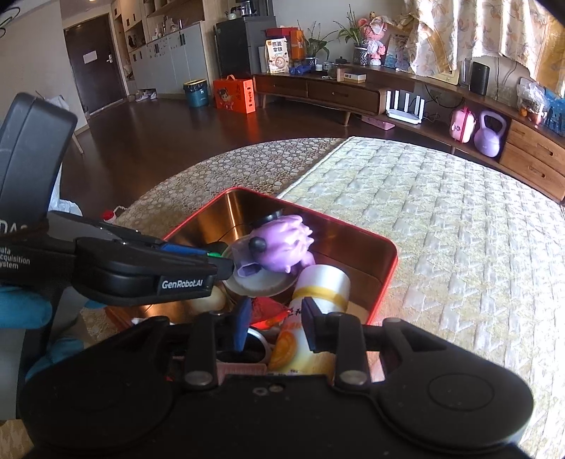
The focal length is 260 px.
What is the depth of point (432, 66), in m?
1.158
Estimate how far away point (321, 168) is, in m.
0.398
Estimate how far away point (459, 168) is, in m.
0.390
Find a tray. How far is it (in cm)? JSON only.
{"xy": [367, 257], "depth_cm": 21.7}
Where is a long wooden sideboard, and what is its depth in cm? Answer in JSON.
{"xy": [366, 97], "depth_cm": 144.7}
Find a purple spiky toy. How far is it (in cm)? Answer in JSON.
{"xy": [281, 243], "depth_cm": 20.0}
